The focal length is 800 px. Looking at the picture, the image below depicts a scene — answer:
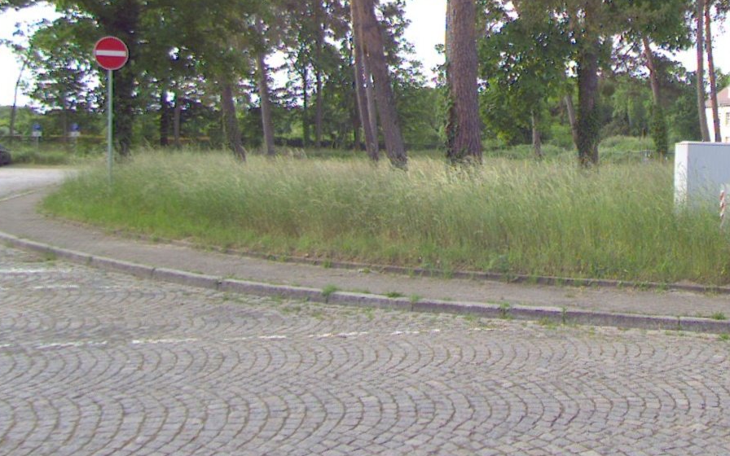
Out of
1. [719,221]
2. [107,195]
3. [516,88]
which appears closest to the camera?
[719,221]

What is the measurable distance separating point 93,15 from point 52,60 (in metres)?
68.1

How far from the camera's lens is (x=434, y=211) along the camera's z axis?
10.4 meters

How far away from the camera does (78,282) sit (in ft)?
31.5

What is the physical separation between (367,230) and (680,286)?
4.21 m

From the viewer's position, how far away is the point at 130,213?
45.1 ft

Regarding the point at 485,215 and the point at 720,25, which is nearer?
the point at 485,215

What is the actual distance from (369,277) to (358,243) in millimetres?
1121

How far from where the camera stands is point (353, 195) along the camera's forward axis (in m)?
11.7

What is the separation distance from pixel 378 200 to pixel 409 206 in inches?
17.5

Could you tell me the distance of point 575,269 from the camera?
9.15 metres

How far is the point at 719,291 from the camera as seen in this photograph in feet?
27.5

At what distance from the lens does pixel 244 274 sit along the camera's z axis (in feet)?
31.5

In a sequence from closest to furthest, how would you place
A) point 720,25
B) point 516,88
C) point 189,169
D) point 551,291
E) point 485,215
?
point 551,291, point 485,215, point 189,169, point 516,88, point 720,25

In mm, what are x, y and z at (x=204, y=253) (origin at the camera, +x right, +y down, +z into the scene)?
(-2137, 314, 11215)

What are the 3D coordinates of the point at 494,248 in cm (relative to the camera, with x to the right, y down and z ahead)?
(160, 24, 977)

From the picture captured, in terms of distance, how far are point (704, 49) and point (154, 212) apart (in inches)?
1912

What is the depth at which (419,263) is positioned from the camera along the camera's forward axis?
32.2ft

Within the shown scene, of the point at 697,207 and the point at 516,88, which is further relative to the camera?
the point at 516,88

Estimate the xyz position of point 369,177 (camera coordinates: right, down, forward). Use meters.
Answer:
(0.09, -0.70, 11.50)

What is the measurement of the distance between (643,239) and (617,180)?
4.28ft

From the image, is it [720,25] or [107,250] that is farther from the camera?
[720,25]

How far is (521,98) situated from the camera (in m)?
23.7
